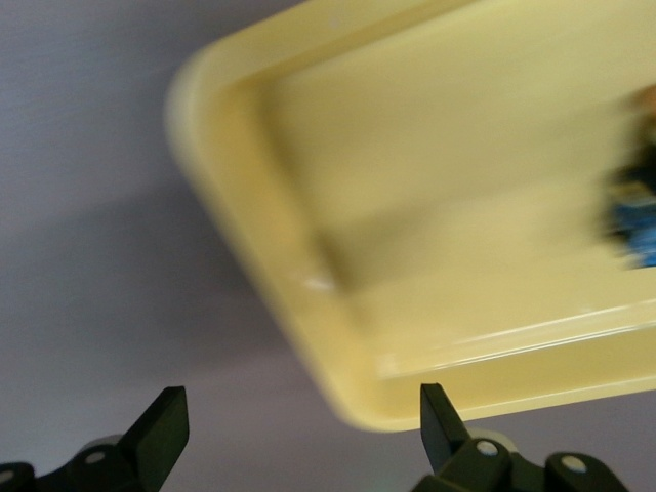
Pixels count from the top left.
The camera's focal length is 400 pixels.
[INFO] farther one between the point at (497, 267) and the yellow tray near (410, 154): the point at (497, 267)
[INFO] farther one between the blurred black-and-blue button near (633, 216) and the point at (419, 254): the point at (419, 254)
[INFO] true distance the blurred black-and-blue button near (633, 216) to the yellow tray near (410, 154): 10.5 centimetres
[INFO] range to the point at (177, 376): 30.1 centimetres
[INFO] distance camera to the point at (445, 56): 16.7 centimetres
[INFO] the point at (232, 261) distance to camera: 23.4 centimetres
